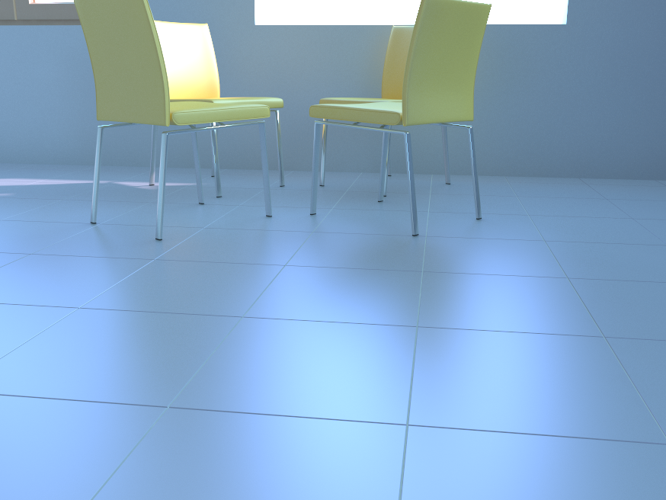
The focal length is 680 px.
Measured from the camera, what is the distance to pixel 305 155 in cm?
344

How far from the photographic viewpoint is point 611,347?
48.1 inches

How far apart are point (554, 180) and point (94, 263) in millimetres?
2225

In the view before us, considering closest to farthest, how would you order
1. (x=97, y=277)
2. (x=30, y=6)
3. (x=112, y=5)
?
(x=97, y=277) < (x=112, y=5) < (x=30, y=6)

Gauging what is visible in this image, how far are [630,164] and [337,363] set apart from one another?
2.56 meters

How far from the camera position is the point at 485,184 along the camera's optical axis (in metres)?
3.05

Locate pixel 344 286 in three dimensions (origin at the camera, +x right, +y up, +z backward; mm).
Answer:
(26, -86, -1570)

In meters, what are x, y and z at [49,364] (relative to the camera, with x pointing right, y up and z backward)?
(-0.48, -0.19, -1.15)

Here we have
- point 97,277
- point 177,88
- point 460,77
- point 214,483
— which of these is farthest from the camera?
point 177,88

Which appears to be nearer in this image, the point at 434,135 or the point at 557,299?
the point at 557,299

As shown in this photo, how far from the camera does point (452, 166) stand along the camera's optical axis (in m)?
3.33

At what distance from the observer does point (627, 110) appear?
10.3 ft

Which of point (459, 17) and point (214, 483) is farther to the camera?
point (459, 17)

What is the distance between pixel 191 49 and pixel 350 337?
212cm

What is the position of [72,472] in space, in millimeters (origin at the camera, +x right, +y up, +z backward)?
(-321, -274, -840)

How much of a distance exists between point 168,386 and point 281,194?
176 cm

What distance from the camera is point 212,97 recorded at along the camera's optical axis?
308cm

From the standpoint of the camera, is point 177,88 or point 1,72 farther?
point 1,72

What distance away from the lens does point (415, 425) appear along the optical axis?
0.95m

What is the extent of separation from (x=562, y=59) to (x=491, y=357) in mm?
2372

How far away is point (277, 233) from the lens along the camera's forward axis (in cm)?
210

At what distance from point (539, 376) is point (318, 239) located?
1.02 meters

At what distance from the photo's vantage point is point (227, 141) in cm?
348
